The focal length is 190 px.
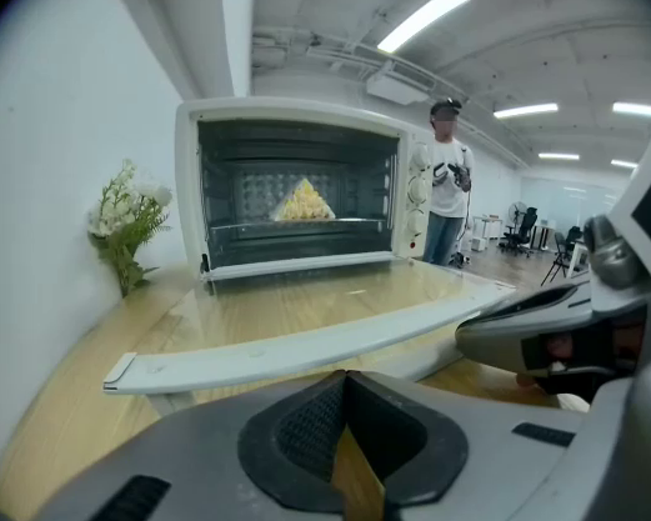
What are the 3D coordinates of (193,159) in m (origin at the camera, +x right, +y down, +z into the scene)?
(-0.173, -0.135, 0.209)

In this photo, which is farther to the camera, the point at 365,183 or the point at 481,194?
the point at 481,194

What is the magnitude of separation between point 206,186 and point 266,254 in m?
0.137

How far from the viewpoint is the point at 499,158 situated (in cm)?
368.0

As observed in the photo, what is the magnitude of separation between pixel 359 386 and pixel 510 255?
507.8 centimetres

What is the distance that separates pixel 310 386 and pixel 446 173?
1457 millimetres

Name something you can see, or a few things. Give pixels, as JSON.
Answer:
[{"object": "handle", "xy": [311, 349]}]

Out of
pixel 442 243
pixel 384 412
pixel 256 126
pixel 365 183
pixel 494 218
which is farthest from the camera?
pixel 494 218

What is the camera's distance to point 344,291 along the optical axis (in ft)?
0.858

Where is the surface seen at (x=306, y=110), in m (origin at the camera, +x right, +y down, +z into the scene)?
(-0.029, -0.209, 0.229)

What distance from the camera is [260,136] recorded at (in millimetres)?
254

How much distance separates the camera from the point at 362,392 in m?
0.081

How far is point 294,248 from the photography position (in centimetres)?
31.2

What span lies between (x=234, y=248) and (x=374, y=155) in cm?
28.6

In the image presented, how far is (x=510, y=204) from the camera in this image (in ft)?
13.378

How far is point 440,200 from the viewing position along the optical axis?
3.878 ft

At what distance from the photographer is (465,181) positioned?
1.042 m

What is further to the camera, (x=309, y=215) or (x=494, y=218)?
(x=494, y=218)
